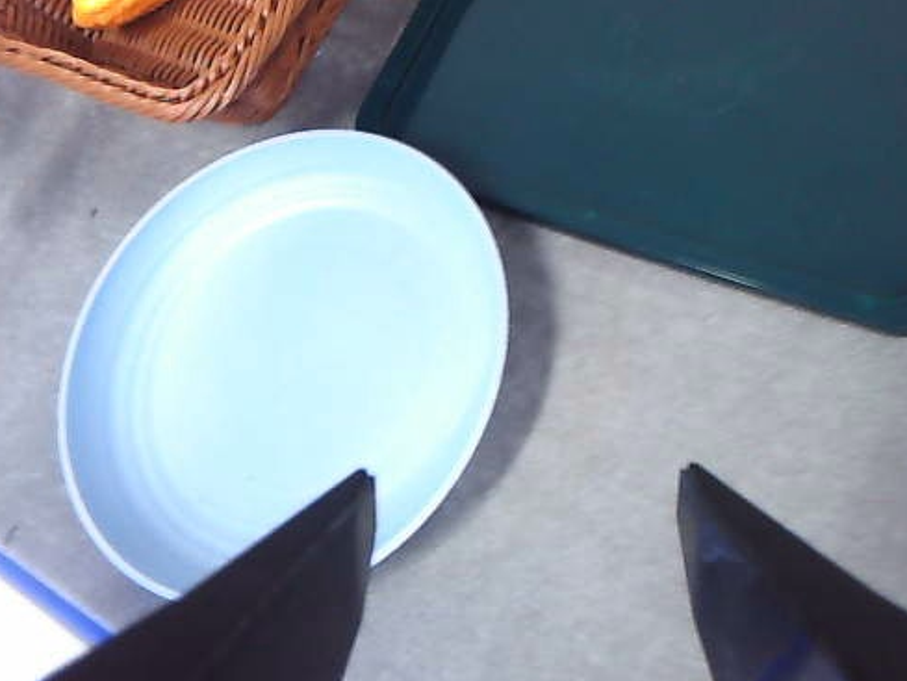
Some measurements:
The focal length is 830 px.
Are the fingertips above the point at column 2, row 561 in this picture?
yes

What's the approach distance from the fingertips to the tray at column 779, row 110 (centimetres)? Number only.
23.3

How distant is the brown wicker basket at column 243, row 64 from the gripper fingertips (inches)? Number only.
11.5

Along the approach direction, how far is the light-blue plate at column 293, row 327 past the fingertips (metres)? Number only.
0.231

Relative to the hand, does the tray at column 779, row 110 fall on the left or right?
right

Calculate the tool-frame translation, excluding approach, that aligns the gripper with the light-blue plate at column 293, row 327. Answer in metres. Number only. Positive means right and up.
-0.101, -0.074

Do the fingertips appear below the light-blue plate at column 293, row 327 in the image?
yes

